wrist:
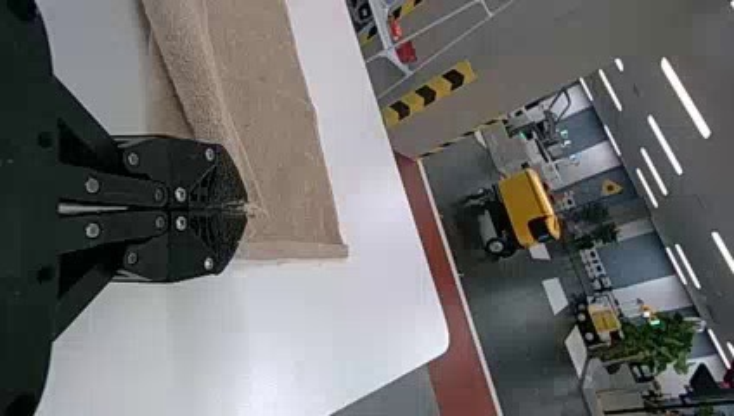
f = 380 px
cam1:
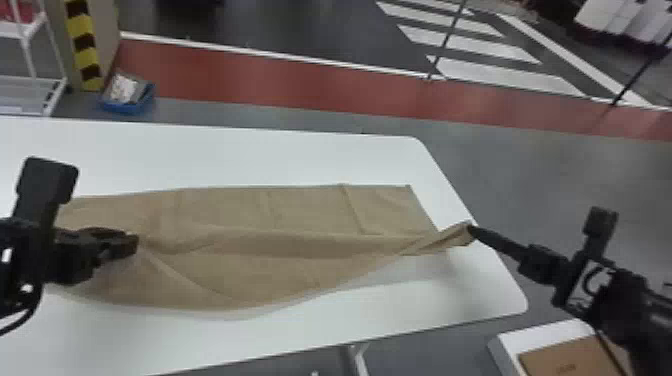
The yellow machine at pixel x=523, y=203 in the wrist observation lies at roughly 3.83m from the camera.
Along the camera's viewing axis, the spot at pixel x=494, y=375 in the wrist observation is 2.91m out.
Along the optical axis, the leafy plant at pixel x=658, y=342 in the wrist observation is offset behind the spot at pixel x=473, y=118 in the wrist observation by 4.29m.
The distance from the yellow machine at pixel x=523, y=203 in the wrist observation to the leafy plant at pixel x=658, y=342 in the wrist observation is 5.59m.
